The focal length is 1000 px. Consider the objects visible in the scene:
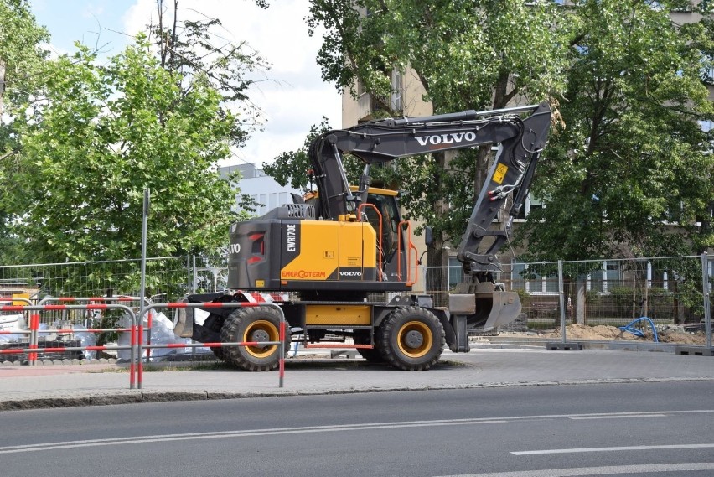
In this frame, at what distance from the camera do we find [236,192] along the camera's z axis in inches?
876

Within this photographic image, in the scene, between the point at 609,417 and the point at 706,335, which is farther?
the point at 706,335

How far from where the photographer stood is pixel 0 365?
649 inches

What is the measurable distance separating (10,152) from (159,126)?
11.1 m

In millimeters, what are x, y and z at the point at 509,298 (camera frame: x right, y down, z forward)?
(2668, 1053, 17422)

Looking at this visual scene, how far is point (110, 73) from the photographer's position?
861 inches

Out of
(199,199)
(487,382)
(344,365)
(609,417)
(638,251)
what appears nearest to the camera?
(609,417)

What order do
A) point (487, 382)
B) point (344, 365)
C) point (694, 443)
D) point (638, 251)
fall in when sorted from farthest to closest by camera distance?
point (638, 251)
point (344, 365)
point (487, 382)
point (694, 443)

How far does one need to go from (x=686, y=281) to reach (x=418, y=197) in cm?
1150

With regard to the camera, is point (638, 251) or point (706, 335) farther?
point (638, 251)

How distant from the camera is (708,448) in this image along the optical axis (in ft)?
26.9

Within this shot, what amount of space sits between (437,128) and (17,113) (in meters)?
10.2

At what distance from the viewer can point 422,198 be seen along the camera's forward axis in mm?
31547

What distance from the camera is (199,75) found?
2758cm

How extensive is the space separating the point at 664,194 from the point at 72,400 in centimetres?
2265

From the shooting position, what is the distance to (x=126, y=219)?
829 inches

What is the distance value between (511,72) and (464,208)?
5286mm

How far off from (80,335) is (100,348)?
3990 mm

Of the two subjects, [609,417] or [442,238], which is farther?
[442,238]

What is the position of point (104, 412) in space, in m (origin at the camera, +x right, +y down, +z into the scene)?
(-2.84, 1.95, 11.23)

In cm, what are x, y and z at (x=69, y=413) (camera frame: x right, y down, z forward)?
(-319, 195, 1111)

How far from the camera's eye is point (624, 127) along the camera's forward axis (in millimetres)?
29797

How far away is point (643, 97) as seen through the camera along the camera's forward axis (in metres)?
30.2
